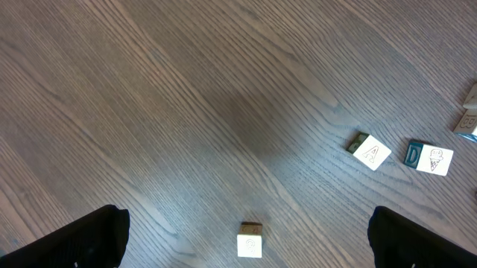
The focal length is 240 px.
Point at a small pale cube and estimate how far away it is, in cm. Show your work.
Location: (249, 237)
Edges: (237, 240), (261, 241)
Apparent span = sqrt((261 - 237)**2 + (241 - 240)**2) = 24 px
Actual span ~ 3.0 cm
Depth = focal length * actual span / apparent span = 240 * 3.0 / 24 = 30.0 cm
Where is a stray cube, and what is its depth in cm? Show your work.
Location: (368, 150)
Edges: (361, 160), (377, 140)
Apparent span = sqrt((377 - 361)**2 + (160 - 140)**2) = 26 px
Actual span ~ 2.9 cm
Depth = focal length * actual span / apparent span = 240 * 2.9 / 26 = 26.8 cm
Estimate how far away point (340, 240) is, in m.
0.315
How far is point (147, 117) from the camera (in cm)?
34.2
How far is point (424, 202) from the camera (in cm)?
29.5
